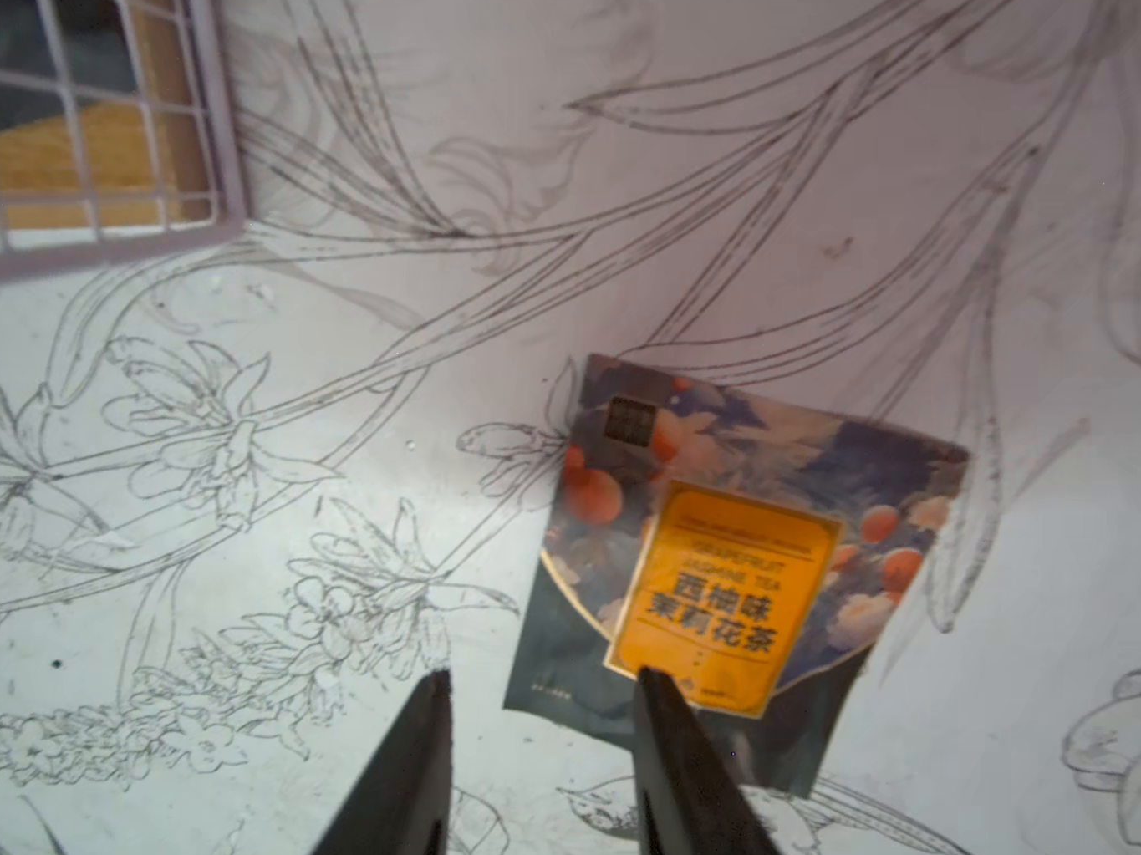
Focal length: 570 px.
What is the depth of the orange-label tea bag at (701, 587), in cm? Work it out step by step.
Actual size ≈ 3.9 cm
Edge pixels: (638, 563), (801, 626)
Size in pixels = √((801 - 638)² + (626 - 563)²) = 175 px
Distance = focal length · actual size / size in pixels = 570 · 3.9 / 175 = 12.7 cm
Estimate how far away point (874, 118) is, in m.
0.098
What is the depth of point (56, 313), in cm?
11.9
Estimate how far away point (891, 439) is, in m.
0.113
